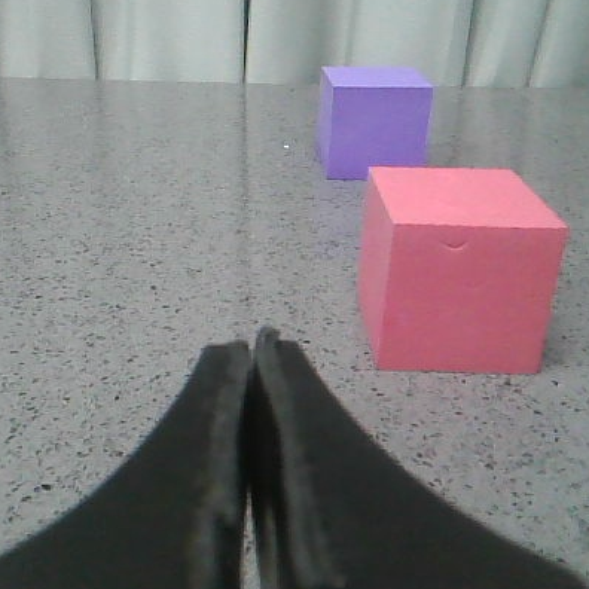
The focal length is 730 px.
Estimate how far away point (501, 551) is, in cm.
6.5
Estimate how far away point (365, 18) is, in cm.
68.9
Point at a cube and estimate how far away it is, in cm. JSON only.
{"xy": [461, 243], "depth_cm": 24.9}
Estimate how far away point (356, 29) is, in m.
0.695
